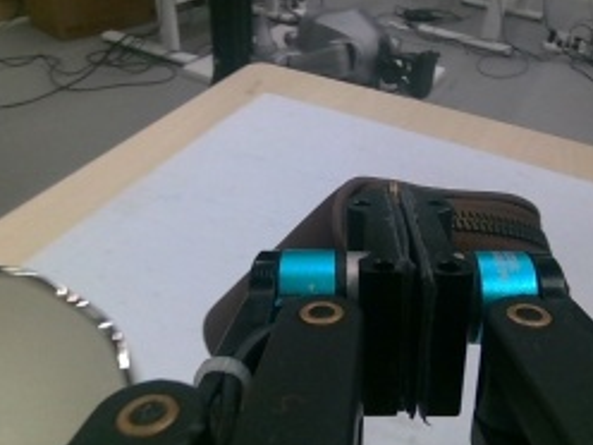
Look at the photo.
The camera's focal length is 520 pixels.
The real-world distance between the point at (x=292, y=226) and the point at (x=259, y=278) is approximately 12.0 in.
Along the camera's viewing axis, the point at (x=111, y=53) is 86.5 in out.
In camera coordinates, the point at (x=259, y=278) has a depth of 3.6 in.
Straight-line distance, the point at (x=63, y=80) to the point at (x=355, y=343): 85.6 in.
